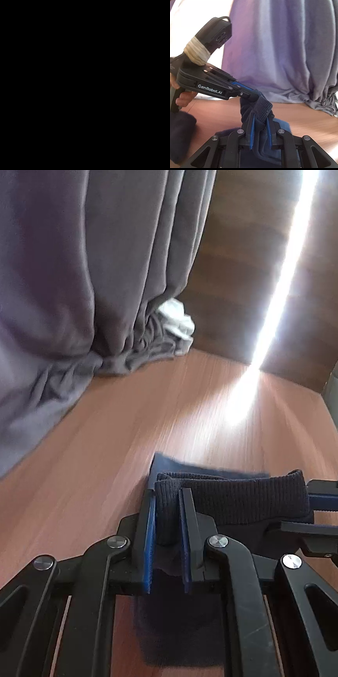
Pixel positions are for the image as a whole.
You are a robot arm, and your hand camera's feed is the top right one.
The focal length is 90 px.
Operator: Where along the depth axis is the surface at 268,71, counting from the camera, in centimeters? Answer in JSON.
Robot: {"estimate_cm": 35.7}
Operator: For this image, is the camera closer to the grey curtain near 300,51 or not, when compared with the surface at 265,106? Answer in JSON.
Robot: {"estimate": false}
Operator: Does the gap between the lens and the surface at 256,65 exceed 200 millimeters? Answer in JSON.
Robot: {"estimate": true}
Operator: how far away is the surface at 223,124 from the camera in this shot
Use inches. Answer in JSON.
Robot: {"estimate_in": 11.4}
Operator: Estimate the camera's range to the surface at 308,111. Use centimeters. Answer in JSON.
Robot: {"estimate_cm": 39.8}
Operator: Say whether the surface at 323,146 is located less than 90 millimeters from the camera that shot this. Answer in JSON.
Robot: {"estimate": false}
